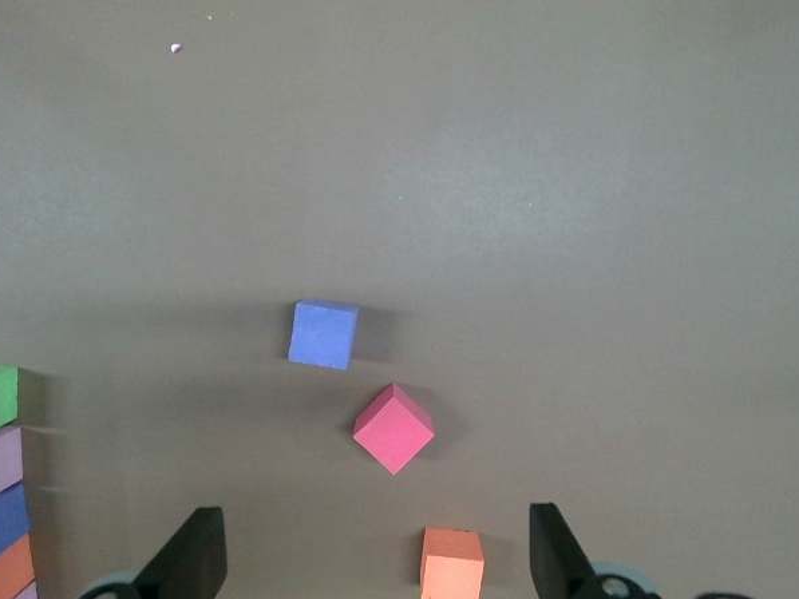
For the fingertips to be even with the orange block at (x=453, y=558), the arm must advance 14.1 in.
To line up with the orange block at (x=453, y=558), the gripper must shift right.
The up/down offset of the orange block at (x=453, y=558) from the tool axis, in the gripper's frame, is 9.2 in down.
